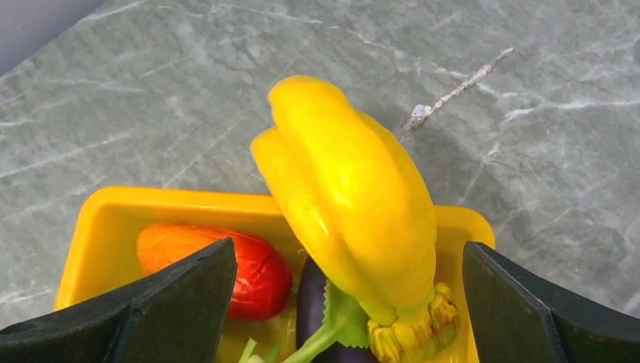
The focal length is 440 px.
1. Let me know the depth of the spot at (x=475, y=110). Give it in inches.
~12.3 inches
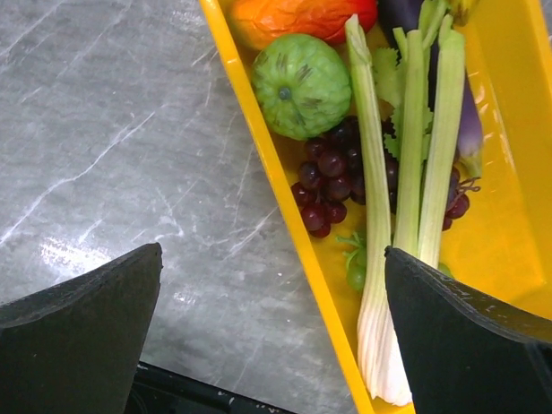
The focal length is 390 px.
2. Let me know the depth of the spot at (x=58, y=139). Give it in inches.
~12.3 inches
